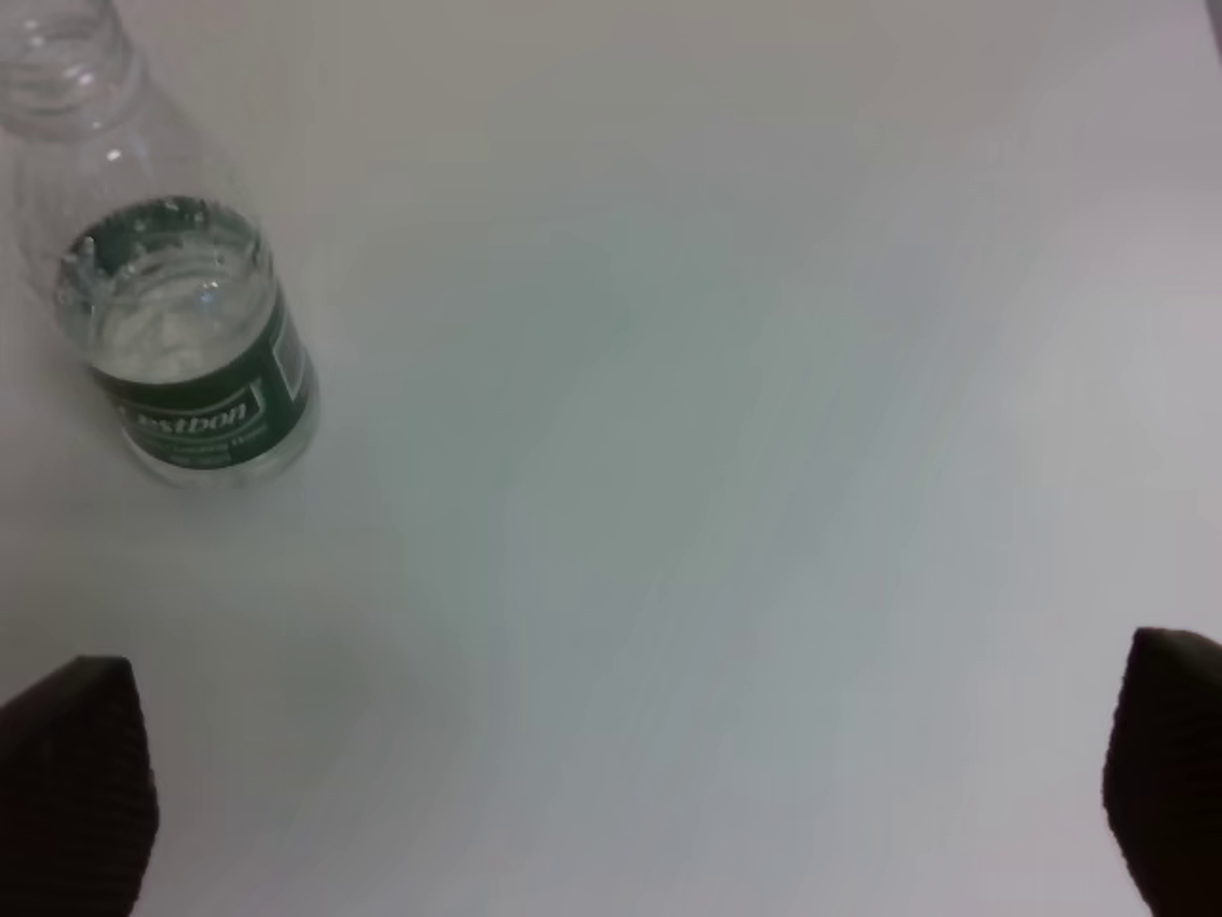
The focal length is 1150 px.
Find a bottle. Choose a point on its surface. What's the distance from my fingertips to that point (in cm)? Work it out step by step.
Where the fingertips would meet: pixel (651, 761), depth ~ 12.0 cm
Bottle: pixel (146, 256), depth ~ 28.1 cm
Ahead = object depth - fingertip depth = 28.1 - 12.0 = 16.1 cm
Right of the fingertips ~ -11.6 cm
Down from the fingertips ~ -8.1 cm
Distance = sqrt(ahead**2 + right**2 + down**2) = sqrt(16.1**2 + (-11.6)**2 + (-8.1)**2) = 21.4 cm
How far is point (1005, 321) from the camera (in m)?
0.421
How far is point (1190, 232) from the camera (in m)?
0.450
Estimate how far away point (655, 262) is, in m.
0.417
